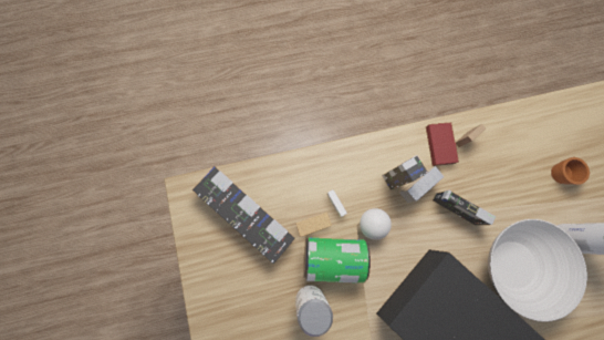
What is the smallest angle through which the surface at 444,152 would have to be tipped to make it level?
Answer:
About 0 deg
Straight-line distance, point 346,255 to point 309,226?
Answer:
About 9.8 centimeters
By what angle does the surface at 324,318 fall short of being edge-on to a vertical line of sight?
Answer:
About 88 deg
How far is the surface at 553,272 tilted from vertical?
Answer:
About 35 deg
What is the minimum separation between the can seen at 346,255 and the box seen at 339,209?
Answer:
About 4.1 centimeters
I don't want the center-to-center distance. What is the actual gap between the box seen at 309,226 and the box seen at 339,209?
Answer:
About 1.8 centimeters
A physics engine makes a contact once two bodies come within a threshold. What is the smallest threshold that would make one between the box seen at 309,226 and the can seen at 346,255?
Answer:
About 1.1 centimeters
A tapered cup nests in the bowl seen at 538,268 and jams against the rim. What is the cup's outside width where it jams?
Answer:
About 16.5 centimeters
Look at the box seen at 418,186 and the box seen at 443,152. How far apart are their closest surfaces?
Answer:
About 1.6 centimeters
